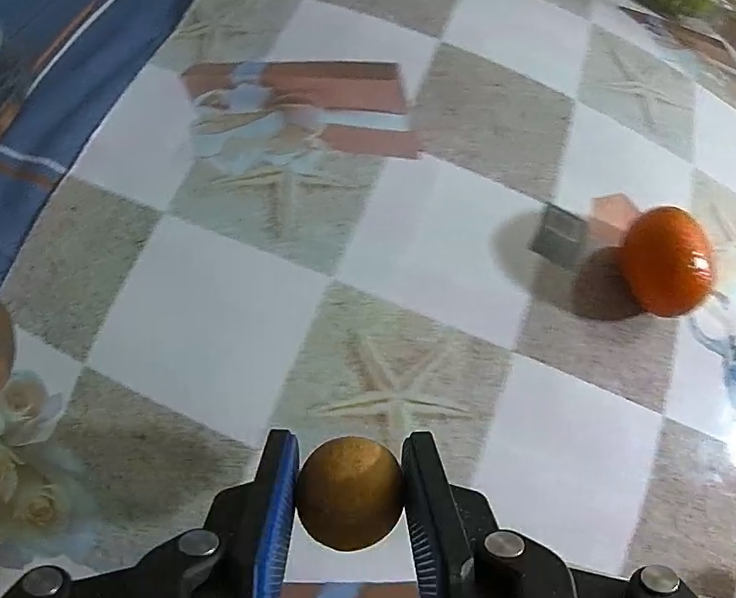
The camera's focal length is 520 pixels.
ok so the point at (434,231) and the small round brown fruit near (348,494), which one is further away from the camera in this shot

point at (434,231)

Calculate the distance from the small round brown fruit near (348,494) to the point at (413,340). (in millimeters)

76

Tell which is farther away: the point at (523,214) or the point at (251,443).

point at (523,214)

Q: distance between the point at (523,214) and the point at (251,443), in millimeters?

128

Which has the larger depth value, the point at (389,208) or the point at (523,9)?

point at (523,9)

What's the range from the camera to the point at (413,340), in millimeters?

170

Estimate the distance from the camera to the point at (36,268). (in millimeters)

165

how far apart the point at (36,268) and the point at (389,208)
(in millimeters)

134

